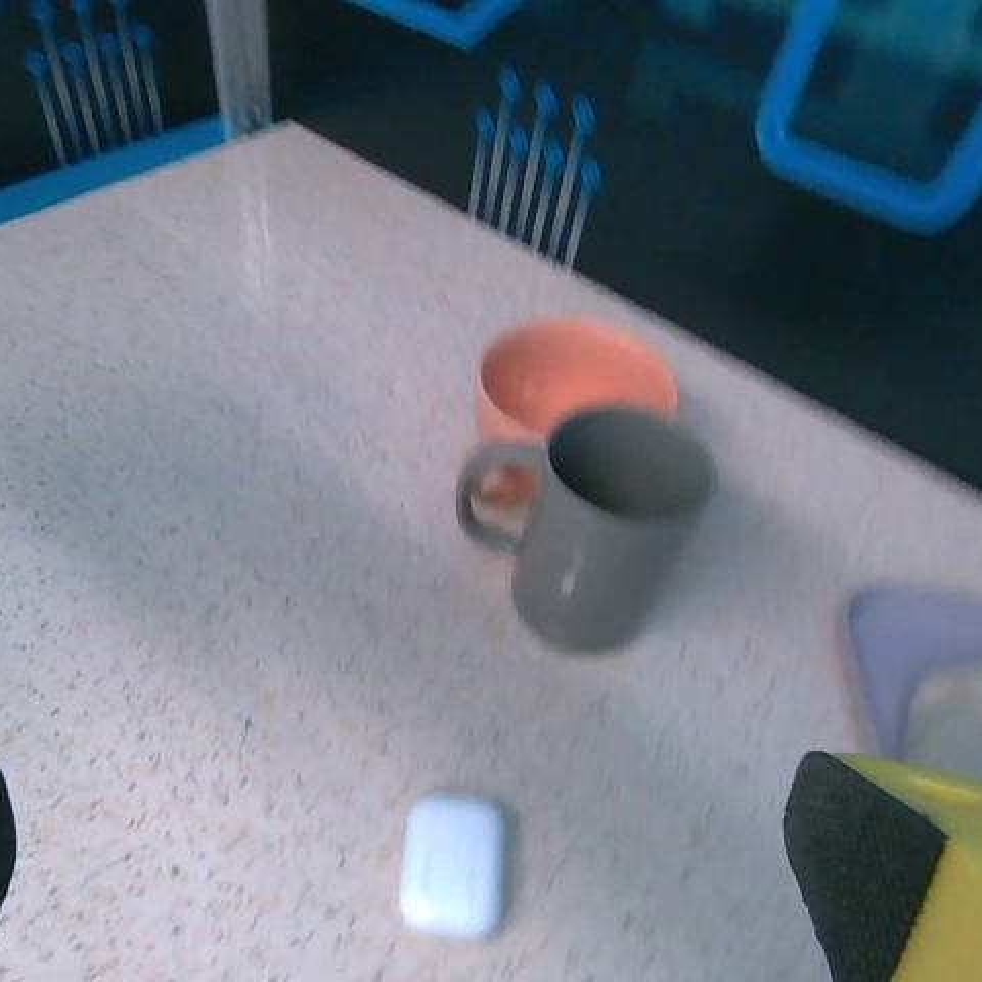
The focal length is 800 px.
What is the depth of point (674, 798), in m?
0.380
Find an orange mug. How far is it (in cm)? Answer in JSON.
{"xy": [573, 373], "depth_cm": 50.8}
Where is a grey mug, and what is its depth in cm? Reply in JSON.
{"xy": [610, 530], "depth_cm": 35.1}
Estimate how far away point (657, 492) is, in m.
0.396
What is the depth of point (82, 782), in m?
0.375
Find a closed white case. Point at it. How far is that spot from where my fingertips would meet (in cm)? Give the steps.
Where the fingertips would meet: at (399, 796), depth ≈ 9.3 cm
Closed white case: at (457, 864), depth ≈ 33.7 cm
Ahead = object depth − fingertip depth = 33.7 − 9.3 = 24.4 cm
Right of the fingertips ≈ 2.8 cm
Down from the fingertips ≈ 12.0 cm
Total distance = √(ahead² + right² + down²) = √(24.4² + 2.8² + 12.0²) = 27.3 cm
